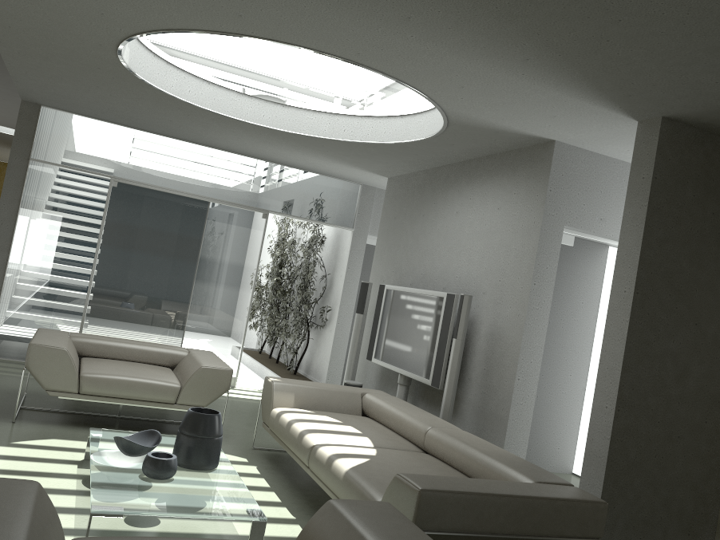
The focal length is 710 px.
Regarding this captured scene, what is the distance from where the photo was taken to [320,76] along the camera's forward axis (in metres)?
5.62

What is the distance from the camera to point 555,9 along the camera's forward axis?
9.99ft

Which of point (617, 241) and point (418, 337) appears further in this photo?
point (418, 337)

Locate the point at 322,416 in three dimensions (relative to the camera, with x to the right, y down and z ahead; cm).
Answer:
(-26, 104, 504)

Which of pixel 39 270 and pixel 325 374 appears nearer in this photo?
pixel 39 270

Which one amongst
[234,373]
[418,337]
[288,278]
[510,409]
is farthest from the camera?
[288,278]

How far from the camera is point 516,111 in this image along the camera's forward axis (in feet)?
15.2

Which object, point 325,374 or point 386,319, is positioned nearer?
point 386,319

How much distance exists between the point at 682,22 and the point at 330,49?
1.95 m

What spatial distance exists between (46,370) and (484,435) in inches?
127

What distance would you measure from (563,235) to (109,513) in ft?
12.2

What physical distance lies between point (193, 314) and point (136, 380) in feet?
9.30

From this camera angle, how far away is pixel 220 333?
27.1ft

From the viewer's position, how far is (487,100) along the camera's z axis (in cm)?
453

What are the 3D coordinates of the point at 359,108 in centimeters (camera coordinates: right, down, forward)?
(0, -146, 637)

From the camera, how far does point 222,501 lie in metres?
3.54

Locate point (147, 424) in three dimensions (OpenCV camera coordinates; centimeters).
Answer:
(-170, 124, 573)

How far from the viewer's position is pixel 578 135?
16.2 feet

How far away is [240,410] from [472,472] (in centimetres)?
356

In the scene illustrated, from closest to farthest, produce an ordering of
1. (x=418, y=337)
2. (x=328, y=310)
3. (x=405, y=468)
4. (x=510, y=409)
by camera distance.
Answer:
(x=405, y=468)
(x=510, y=409)
(x=418, y=337)
(x=328, y=310)

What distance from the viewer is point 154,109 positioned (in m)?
6.73

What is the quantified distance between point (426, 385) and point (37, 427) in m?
3.14

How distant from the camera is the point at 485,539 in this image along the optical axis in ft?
10.3
